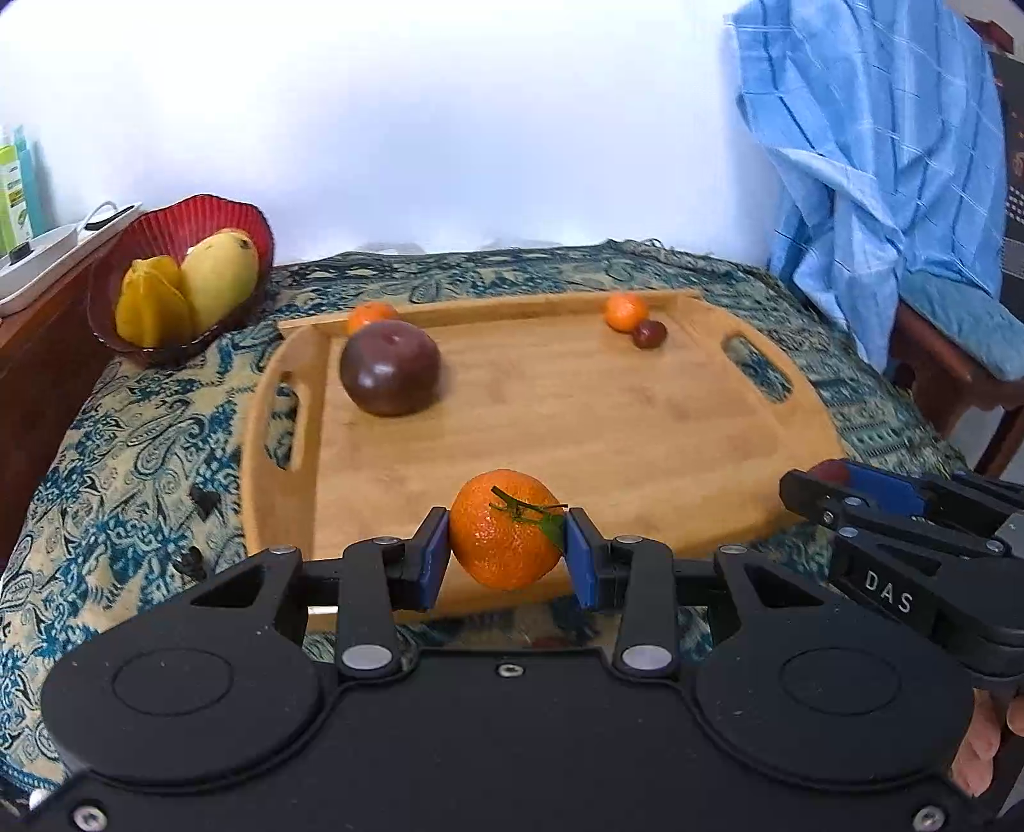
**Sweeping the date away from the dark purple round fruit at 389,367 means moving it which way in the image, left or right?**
right

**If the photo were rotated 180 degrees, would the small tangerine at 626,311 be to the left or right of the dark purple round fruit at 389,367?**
left

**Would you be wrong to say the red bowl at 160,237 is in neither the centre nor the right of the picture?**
no

